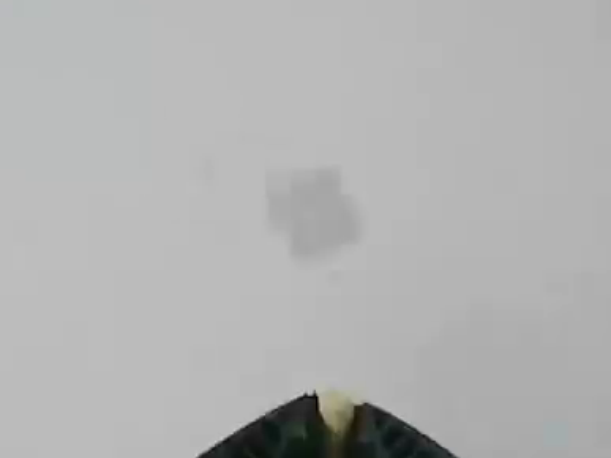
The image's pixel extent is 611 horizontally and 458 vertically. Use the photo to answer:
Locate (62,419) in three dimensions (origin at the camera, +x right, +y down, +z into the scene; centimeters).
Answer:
(-19.2, 15.2, 58.5)

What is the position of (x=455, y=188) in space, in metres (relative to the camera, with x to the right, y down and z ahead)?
(0.112, -0.030, 0.524)

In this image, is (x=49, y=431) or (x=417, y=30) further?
(x=49, y=431)

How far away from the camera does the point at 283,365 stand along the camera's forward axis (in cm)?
55.4

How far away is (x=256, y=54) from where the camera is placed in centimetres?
53.3

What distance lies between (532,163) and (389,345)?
0.572 feet

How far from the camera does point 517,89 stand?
51.1 centimetres

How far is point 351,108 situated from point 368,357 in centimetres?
18.9

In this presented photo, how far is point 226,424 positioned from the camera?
565 mm

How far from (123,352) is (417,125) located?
0.287 m

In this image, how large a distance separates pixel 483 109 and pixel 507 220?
3.28 inches

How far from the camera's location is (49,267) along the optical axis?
22.53 inches

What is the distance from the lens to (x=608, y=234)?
0.510 meters

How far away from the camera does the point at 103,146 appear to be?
1.822 ft

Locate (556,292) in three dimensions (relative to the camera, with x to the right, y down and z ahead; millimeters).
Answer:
(189, 48, 519)

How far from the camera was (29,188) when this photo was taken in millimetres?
567

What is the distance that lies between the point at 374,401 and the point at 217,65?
0.915ft

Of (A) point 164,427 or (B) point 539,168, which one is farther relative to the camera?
(A) point 164,427

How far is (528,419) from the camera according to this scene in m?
0.529

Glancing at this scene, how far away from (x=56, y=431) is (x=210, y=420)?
0.410ft

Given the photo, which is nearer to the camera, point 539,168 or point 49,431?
point 539,168
